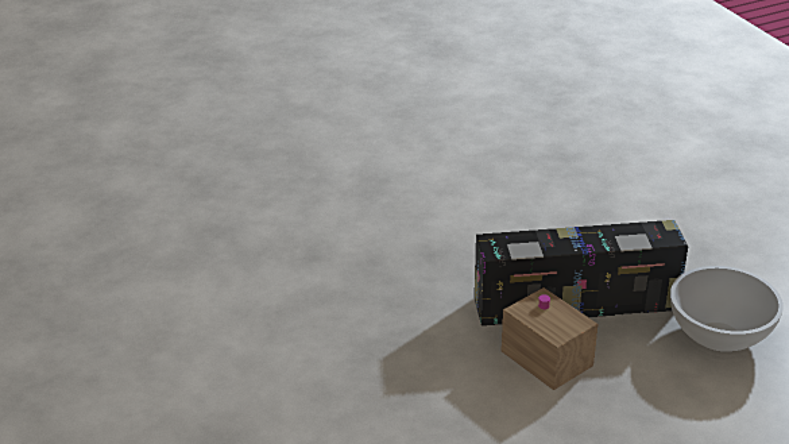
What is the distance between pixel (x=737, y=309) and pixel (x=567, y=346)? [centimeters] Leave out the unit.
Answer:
17.5
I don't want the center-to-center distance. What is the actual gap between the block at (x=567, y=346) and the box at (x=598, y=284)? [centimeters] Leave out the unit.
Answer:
0.9
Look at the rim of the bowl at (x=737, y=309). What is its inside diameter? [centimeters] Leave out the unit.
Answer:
8.3
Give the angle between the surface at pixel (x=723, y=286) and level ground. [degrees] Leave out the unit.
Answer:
64
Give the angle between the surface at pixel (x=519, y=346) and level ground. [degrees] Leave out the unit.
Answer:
90
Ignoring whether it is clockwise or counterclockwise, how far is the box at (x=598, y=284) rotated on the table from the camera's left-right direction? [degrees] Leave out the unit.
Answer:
6
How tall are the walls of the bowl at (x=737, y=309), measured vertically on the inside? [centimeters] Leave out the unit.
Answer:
3.9
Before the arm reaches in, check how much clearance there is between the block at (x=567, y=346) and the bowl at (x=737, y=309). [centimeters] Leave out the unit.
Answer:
7.0
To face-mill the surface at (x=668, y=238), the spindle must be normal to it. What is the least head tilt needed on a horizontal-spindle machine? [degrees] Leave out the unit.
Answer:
90
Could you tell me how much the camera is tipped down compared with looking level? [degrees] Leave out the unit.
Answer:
35
